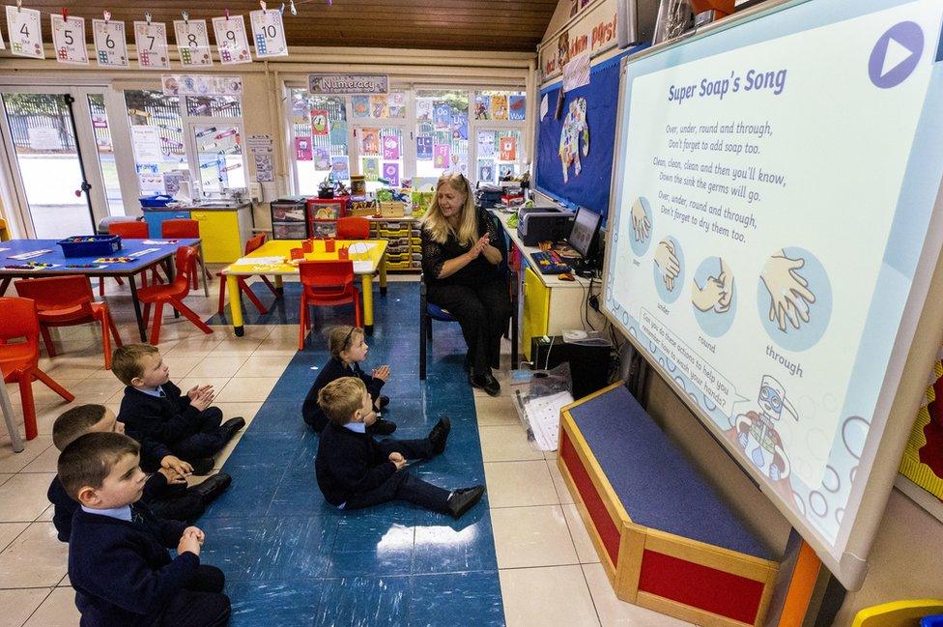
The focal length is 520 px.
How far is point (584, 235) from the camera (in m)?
3.56
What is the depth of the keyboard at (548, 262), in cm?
333.2
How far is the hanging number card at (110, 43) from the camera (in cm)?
414.5
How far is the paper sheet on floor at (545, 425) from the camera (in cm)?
290.8
